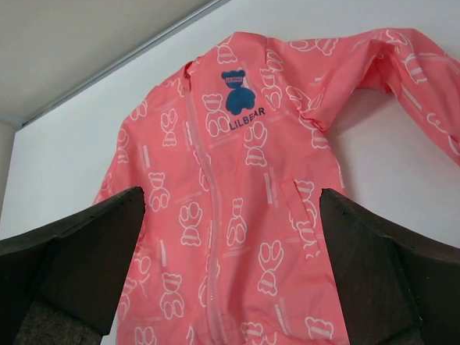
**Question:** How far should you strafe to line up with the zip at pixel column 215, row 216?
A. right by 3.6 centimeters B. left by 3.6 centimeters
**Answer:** B. left by 3.6 centimeters

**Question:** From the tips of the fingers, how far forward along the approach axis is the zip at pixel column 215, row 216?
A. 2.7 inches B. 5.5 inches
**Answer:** B. 5.5 inches

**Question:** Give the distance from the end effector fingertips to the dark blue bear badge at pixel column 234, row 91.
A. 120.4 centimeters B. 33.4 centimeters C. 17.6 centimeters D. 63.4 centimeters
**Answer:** B. 33.4 centimeters

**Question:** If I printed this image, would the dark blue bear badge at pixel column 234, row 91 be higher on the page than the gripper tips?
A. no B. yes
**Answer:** B. yes

